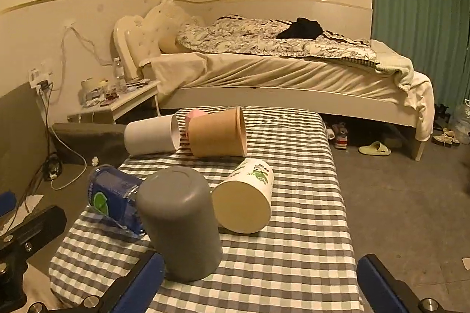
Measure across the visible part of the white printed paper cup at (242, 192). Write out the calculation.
Actual span ~ 9.0 cm
Endpoints: (240, 232), (244, 160)
Apparent span = sqrt((244 - 240)**2 + (232 - 160)**2) = 72 px
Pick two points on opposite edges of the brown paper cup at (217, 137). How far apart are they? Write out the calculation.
Actual span ~ 7.2 cm
Endpoints: (214, 112), (220, 155)
Apparent span = sqrt((220 - 214)**2 + (155 - 112)**2) = 43 px
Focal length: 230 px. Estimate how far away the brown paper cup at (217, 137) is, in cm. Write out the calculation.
Depth = focal length * actual span / apparent span = 230 * 7.2 / 43 = 38.5 cm
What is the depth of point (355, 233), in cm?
91.4
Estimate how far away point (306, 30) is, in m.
1.542
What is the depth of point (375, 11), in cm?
191.7
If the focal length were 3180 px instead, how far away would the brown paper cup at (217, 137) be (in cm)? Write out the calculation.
Depth = focal length * actual span / apparent span = 3180 * 7.2 / 43 = 532.5 cm
